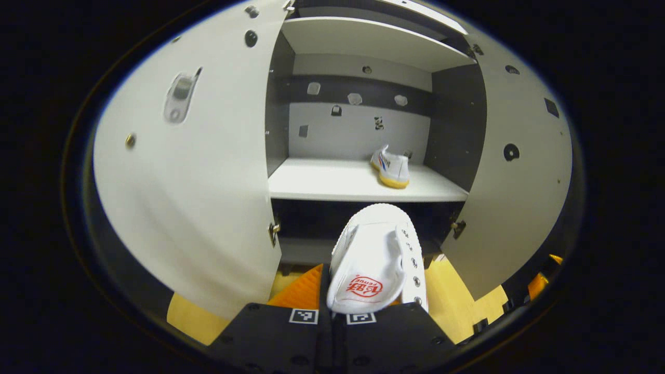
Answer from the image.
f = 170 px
farther from camera: the white canvas shoe at 374,259 or the point at 390,140?
the point at 390,140

Report the depth value at the point at 312,212.
0.550 m

Quick check: how far is the white canvas shoe at 374,259 from the point at 361,140?
0.485 m

How far into the scene is the point at 462,131, counting from the camera?
0.322 m

What depth does the camera see the point at 361,140 at?
0.526 m

Estimate depth: the point at 251,296.
0.189 m

